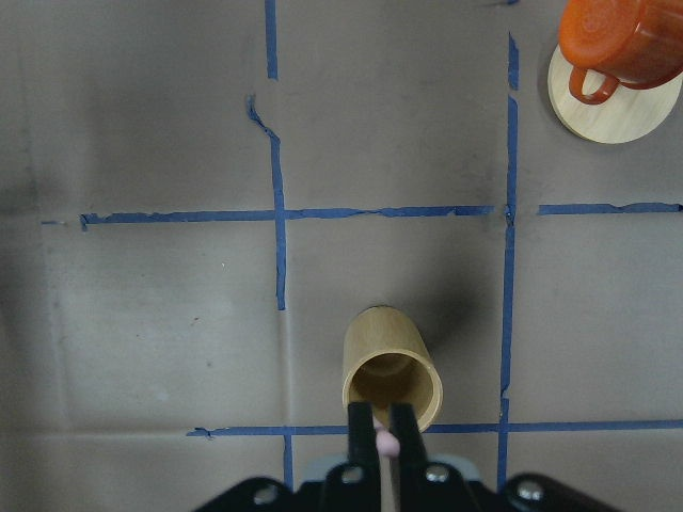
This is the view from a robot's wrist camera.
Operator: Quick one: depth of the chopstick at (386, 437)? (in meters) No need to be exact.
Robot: Depth: 0.15 meters.
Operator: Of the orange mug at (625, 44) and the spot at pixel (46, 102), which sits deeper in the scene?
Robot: The farther one is the spot at pixel (46, 102).
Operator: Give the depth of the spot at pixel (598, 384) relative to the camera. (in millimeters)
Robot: 528 millimeters or so.
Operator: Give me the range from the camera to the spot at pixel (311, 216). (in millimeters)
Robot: Roughly 505 millimeters.
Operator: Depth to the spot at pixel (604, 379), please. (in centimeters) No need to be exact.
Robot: Somewhere near 53 centimeters.
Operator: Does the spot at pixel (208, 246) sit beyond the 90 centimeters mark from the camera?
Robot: nope
